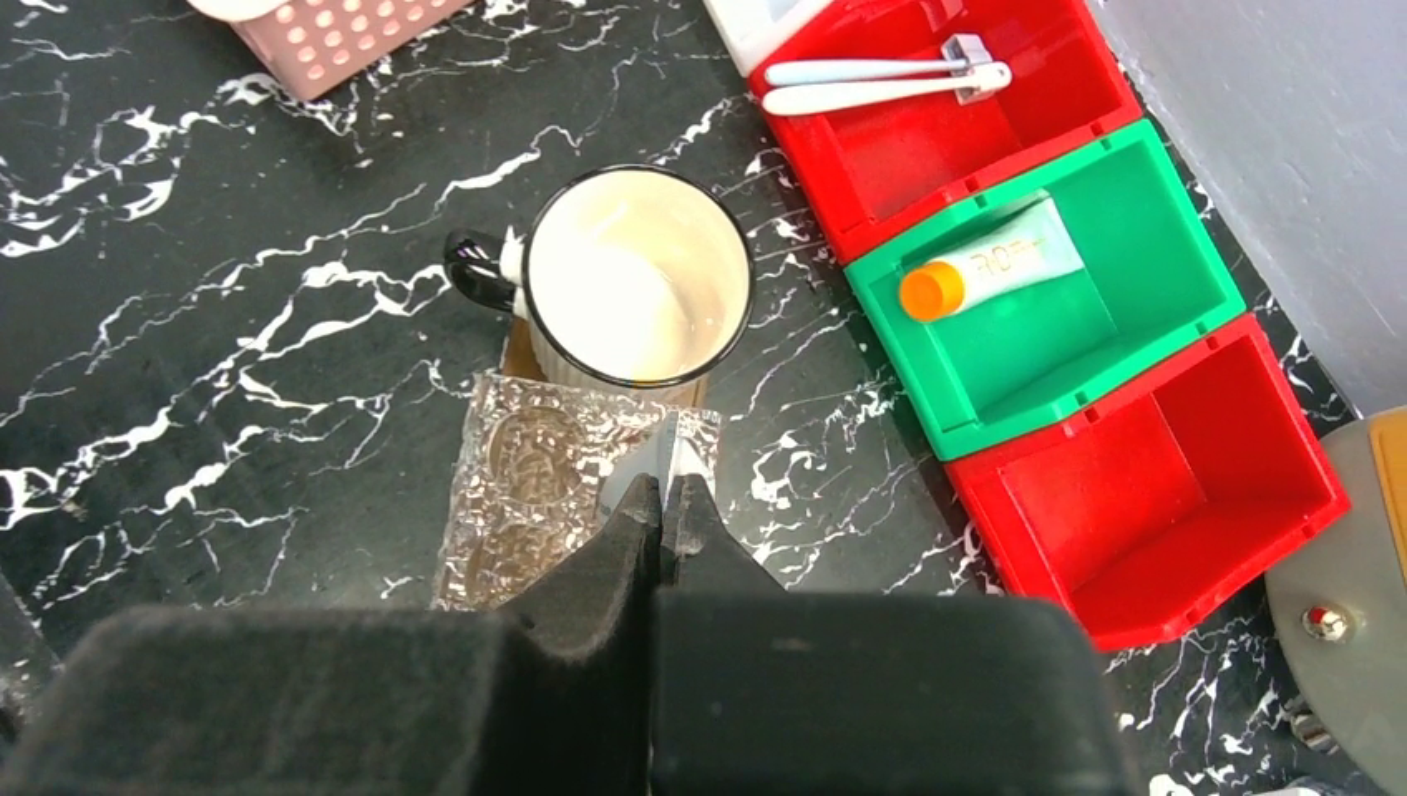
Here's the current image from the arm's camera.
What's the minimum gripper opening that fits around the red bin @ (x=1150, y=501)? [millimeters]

118 mm.

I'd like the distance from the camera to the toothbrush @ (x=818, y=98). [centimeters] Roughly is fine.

37 cm.

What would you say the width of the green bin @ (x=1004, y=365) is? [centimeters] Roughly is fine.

12 cm.

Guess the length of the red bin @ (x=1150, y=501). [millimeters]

182 mm.

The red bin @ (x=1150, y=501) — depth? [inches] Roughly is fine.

17 in.

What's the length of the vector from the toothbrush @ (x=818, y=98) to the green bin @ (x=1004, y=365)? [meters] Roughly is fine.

0.19 m.

